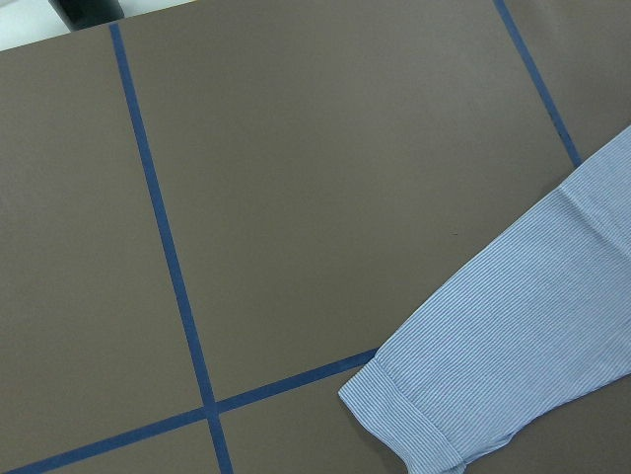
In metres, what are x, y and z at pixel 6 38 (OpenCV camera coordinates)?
(-0.340, -0.221, 0.500)

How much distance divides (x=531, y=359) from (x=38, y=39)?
60.2 cm

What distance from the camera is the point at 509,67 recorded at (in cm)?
47.5

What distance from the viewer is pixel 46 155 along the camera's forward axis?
43.6 centimetres

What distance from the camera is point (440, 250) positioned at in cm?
42.6

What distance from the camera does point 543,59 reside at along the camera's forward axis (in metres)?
0.48

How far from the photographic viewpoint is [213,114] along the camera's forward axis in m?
0.45

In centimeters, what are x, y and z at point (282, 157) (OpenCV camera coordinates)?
(-3.2, -7.9, 44.3)

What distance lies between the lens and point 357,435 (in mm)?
384

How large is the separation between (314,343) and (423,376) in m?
0.10

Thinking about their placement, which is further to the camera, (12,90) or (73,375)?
(12,90)

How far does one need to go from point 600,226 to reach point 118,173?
0.46 meters

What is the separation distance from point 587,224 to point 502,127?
12.3 cm

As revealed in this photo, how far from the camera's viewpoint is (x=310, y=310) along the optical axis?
1.340ft

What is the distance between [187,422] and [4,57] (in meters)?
0.40

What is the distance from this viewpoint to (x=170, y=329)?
1.314ft

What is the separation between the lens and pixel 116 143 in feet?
1.45

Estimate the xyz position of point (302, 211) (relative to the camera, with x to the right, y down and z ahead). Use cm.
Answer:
(-1.3, -2.6, 43.0)

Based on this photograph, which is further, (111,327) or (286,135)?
(286,135)

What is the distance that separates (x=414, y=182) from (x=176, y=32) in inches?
11.34

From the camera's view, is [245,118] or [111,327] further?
[245,118]
